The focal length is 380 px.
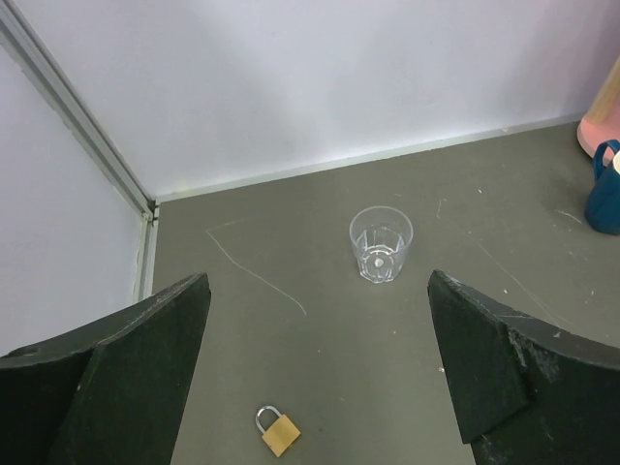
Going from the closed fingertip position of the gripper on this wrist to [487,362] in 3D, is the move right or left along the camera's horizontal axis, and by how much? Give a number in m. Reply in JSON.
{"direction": "right", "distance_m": 0.043}

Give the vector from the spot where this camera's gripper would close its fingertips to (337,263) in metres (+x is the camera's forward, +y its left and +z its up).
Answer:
(0.436, -0.034, -0.028)

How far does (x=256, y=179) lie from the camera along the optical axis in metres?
0.72

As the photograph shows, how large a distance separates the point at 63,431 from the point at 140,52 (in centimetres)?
57.6

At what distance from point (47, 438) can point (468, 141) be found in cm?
75.4

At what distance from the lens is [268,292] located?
1.873 ft

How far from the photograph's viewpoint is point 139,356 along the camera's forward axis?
0.304 ft

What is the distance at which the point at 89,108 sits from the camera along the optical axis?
1.878 ft

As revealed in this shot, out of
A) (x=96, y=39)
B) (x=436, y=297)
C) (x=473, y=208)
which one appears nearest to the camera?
(x=436, y=297)

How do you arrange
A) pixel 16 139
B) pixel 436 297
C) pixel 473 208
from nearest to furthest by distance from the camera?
pixel 436 297, pixel 16 139, pixel 473 208

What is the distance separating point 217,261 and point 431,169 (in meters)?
0.41

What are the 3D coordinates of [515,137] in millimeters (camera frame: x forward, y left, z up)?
(701, -375, 179)

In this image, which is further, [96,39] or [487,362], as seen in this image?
[96,39]

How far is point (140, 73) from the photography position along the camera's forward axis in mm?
546

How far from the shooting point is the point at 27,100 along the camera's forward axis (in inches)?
18.78

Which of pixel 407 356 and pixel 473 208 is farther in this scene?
pixel 473 208

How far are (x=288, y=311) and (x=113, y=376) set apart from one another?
0.47 metres

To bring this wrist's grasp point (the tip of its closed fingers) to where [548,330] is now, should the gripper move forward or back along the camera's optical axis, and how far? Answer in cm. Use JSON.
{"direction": "back", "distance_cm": 6.1}

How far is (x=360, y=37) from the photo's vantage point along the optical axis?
559mm

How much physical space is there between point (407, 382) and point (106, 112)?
0.59 metres

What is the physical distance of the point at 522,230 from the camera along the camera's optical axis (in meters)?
0.58

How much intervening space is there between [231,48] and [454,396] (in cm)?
55.3

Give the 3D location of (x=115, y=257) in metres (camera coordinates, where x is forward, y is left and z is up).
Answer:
(0.612, 0.324, -0.039)

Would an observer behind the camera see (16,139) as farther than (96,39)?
No

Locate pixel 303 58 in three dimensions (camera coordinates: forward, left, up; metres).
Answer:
(0.570, 0.017, 0.264)

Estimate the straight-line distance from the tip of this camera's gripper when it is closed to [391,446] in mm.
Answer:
376

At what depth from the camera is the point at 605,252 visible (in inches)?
21.47
